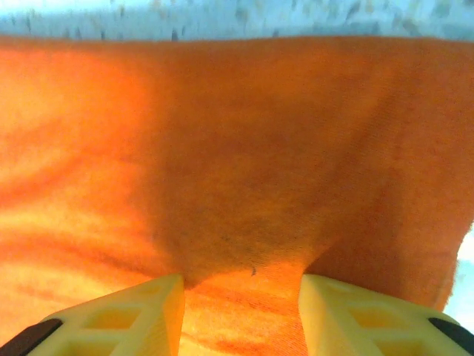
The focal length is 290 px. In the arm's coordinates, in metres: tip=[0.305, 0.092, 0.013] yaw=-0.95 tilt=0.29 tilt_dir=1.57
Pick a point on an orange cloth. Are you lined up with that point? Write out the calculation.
Orange cloth: pixel (239, 166)
Spot straight below the gripper: (242, 287)
Error right in the image: about -0.001 m
Error up in the image: about 0.040 m
Image right, in the arm's axes = (cos(yaw), sin(yaw)) = (cos(-0.95), sin(-0.95)) = (0.582, -0.813)
Image up, in the arm's axes = (-sin(yaw), cos(yaw)) = (0.813, 0.582)
Move = error right * image right + error up * image up = -0.001 * (0.582, -0.813) + 0.040 * (0.813, 0.582) = (0.032, 0.024) m
Goal = tip + move = (0.305, 0.092) + (0.032, 0.024) = (0.337, 0.116) m
Length of the move = sqrt(0.032^2 + 0.024^2) = 0.040 m
Lined up (within 0.02 m)? 0.040 >= 0.02, so no
